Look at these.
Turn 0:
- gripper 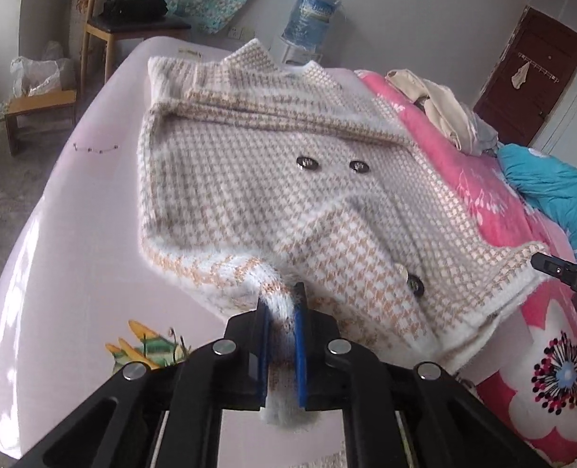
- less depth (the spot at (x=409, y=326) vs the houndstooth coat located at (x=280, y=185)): the spot at (x=409, y=326)
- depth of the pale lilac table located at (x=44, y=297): 145 millimeters
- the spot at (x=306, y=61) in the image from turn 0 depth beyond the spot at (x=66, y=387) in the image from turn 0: 1477 millimeters
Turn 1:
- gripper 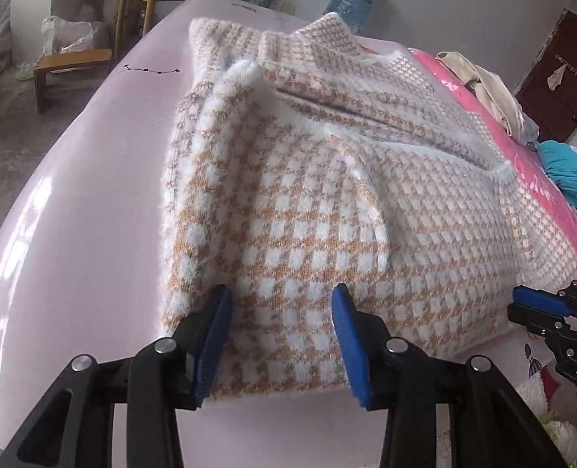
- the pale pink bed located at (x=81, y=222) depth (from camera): 118 millimeters
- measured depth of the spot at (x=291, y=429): 105 millimeters
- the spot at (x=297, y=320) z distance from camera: 118 millimeters
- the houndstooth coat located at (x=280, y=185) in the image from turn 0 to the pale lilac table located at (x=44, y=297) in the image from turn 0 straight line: 223 millimeters
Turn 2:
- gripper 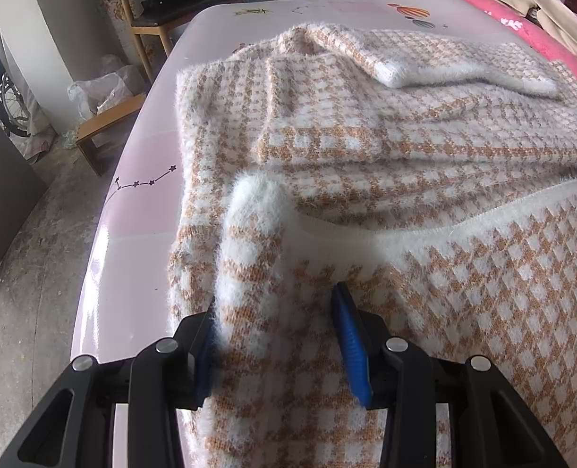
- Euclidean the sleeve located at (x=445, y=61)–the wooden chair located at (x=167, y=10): 1078 millimeters
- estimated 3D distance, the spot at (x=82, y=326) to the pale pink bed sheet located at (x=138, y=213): 83 millimeters
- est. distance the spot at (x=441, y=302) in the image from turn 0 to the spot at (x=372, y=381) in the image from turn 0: 220 millimeters
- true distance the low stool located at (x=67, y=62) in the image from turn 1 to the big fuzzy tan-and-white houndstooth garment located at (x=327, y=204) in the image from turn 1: 1025 millimeters
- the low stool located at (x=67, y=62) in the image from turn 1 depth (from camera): 614 millimeters
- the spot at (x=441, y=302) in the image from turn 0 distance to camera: 247 millimeters
